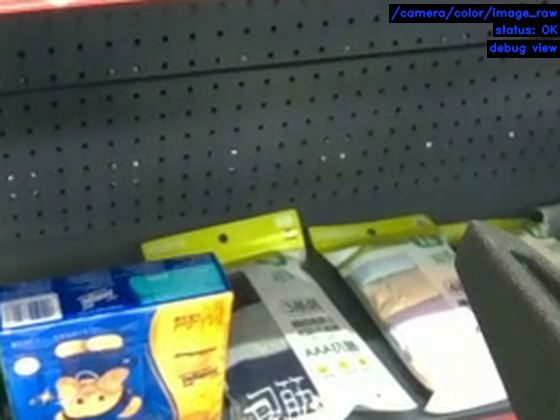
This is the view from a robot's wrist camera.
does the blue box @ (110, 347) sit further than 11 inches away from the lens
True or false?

True.

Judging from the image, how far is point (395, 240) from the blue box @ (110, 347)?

About 14.4 inches.

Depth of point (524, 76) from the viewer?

About 29.3 inches.

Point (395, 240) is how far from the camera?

About 29.0 inches.

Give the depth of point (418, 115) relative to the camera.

About 28.4 inches.

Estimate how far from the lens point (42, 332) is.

About 16.8 inches.

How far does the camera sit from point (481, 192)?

About 32.3 inches.

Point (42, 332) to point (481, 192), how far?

About 21.3 inches.

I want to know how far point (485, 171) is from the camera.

About 31.6 inches.

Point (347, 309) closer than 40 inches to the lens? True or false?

True.

